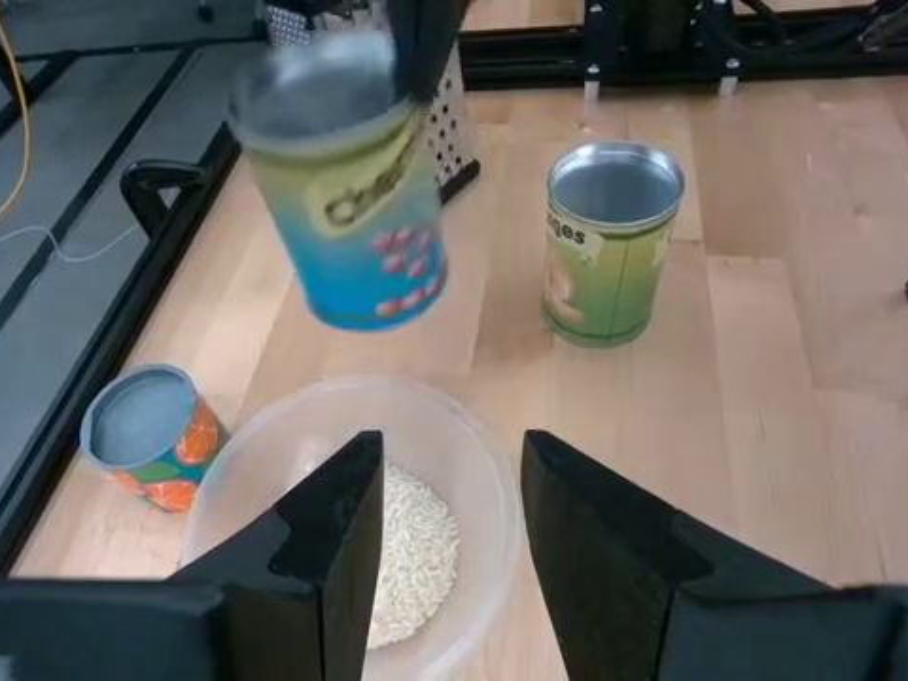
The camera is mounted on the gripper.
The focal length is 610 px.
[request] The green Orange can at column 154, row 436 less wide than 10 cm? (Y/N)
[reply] Y
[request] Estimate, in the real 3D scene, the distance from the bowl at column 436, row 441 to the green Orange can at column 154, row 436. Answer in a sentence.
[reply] The distance is about 14.8 cm.
